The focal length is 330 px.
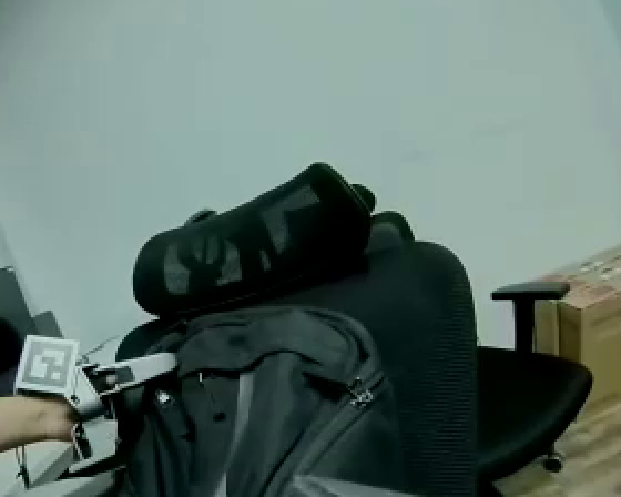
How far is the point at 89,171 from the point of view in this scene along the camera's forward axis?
132.2 cm

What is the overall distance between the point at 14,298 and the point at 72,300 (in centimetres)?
48.1

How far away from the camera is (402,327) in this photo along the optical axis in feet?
1.39

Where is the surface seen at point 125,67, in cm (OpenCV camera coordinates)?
(-77.9, -87.9, 132.7)

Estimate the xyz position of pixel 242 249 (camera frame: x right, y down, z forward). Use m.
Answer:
(-0.099, 0.000, 0.501)

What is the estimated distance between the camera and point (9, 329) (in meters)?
0.82

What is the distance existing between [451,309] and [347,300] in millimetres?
129

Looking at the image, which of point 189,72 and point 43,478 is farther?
point 189,72

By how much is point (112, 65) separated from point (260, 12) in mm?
713

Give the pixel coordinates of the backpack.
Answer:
[233, 451]

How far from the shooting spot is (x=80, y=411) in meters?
0.27

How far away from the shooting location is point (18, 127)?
1253mm

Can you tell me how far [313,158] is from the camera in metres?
1.44

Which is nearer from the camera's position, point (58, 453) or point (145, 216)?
point (58, 453)

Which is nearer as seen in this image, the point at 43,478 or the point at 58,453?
the point at 43,478

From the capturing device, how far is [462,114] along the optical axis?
1.47 m

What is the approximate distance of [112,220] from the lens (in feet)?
4.42

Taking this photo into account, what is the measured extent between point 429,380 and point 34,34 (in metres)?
2.17
